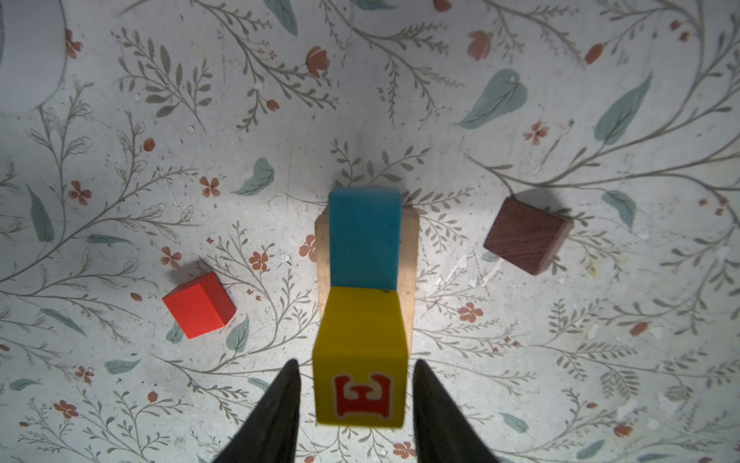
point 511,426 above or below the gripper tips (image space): below
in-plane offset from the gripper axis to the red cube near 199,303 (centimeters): 9 to the left, then 2 down
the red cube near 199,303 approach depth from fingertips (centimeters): 6
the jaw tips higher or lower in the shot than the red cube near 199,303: lower
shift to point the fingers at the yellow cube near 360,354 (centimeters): 0 to the right, then 2 up
